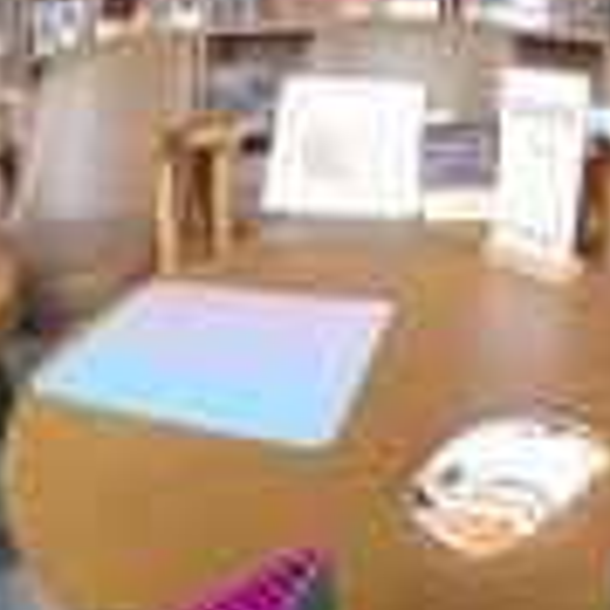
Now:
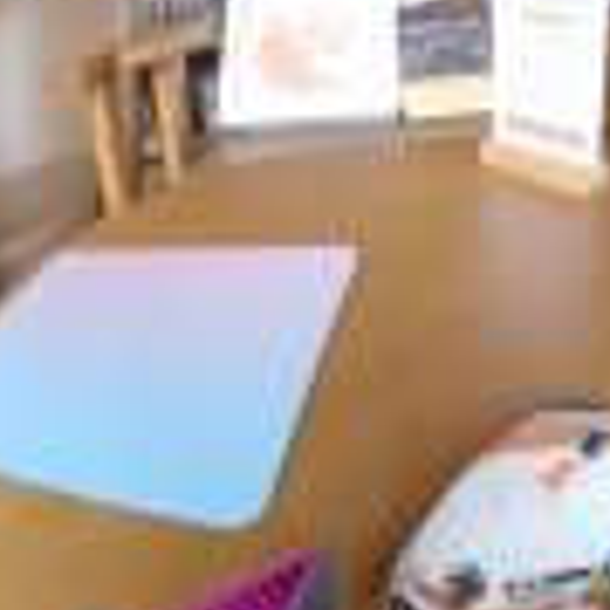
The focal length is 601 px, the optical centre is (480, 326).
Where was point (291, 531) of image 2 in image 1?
[347, 453]
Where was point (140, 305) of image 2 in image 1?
[230, 323]
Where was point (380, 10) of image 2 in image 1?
[407, 124]
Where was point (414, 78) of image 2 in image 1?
[432, 187]
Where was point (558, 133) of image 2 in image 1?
[542, 237]
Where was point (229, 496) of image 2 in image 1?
[306, 433]
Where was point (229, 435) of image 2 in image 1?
[305, 402]
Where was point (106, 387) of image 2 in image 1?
[209, 369]
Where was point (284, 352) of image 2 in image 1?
[341, 360]
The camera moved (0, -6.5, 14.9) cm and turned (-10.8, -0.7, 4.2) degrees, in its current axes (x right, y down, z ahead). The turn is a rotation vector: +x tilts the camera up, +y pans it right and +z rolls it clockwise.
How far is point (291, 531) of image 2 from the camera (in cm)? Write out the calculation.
Match in image 1: (347, 453)
Lens distortion: too large to triangulate
Depth: about 21.7 cm
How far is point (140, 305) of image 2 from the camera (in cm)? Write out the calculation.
Match in image 1: (230, 323)
Lens distortion: too large to triangulate
Depth: about 33.2 cm
